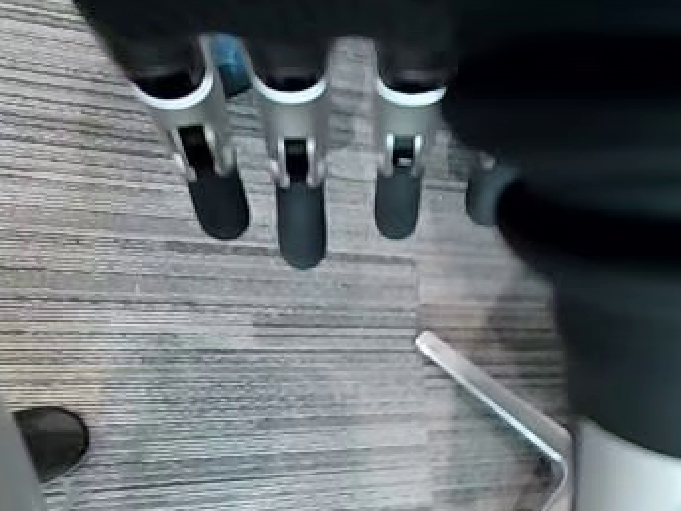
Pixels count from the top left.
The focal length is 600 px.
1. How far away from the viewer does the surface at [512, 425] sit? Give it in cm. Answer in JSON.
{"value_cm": 61.2}
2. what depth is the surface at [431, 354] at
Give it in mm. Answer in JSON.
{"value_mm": 643}
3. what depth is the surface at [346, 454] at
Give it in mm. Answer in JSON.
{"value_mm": 597}
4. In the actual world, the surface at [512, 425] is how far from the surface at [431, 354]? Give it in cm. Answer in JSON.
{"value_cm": 11.5}
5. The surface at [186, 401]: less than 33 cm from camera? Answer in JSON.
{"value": false}
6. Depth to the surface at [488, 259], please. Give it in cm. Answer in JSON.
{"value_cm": 72.6}
